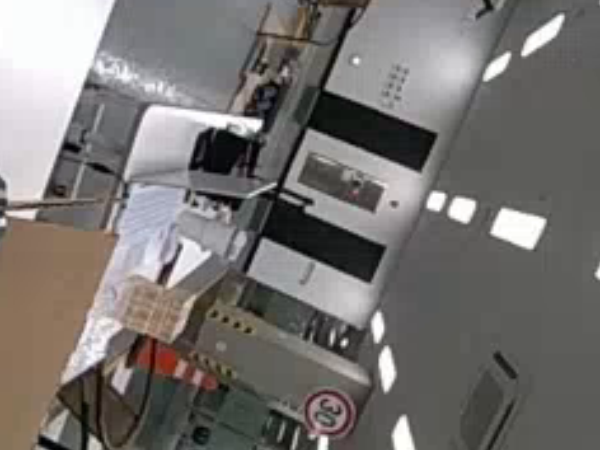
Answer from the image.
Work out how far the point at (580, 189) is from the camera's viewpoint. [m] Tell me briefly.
The point at (580, 189) sits 4.410 metres from the camera.

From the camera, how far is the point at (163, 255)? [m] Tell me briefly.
From the viewpoint of this photo, the point at (163, 255) is 1.465 metres away.

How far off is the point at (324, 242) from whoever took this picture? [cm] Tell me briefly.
From where the picture was taken, the point at (324, 242) is about 1094.7 centimetres away.

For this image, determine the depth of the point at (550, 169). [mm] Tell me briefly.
The estimated depth of the point at (550, 169) from the camera is 5212 millimetres.

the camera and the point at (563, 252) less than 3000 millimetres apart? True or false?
False.

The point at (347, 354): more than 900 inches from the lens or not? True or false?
False.

